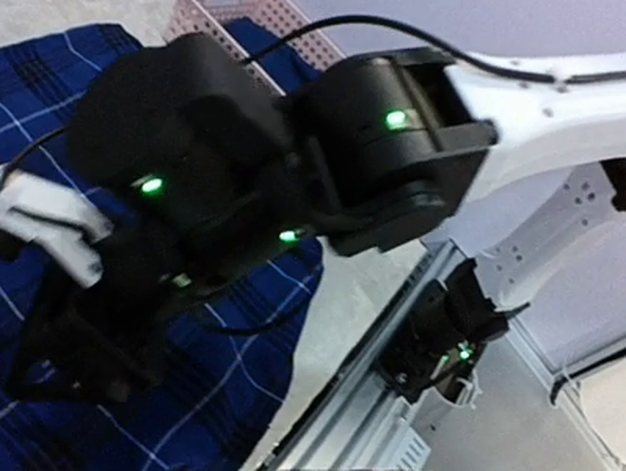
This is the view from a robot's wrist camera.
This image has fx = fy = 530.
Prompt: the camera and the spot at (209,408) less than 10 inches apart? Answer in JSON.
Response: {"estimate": false}

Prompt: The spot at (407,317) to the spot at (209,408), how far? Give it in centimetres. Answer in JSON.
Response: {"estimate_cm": 30.3}

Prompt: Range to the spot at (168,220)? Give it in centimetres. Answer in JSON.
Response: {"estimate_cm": 20.4}

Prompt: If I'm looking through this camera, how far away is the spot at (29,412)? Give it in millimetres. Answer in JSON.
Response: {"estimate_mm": 333}

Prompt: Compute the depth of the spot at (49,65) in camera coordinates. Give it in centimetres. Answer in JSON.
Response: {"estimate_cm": 51.9}

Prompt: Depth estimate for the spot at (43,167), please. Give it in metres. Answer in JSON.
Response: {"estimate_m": 0.452}

